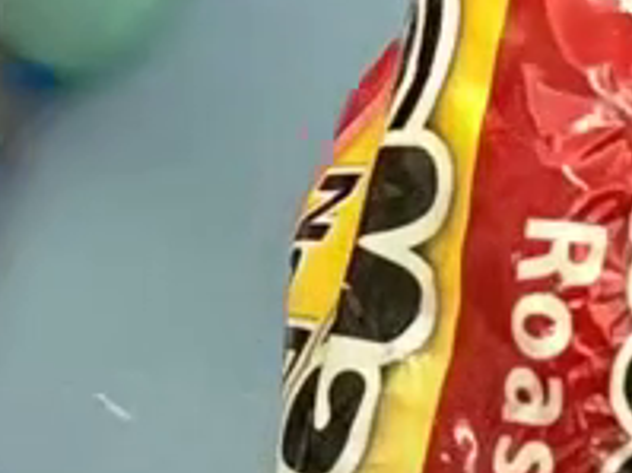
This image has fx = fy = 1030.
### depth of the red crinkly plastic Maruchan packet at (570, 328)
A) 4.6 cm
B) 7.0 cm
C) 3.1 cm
B) 7.0 cm

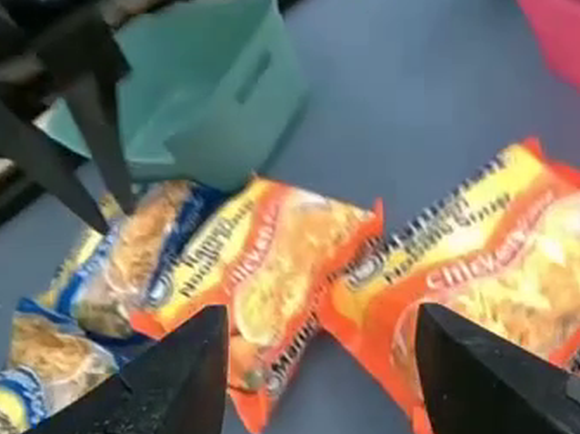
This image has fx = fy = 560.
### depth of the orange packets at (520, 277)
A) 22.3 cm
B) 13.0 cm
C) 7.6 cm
A) 22.3 cm

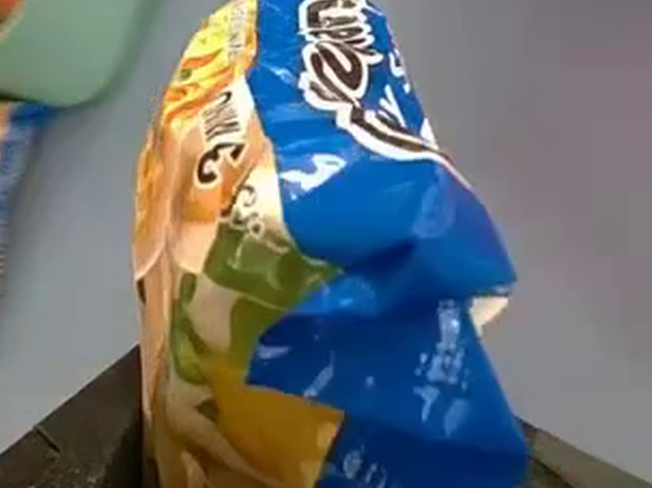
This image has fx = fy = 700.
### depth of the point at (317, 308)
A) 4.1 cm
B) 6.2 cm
B) 6.2 cm

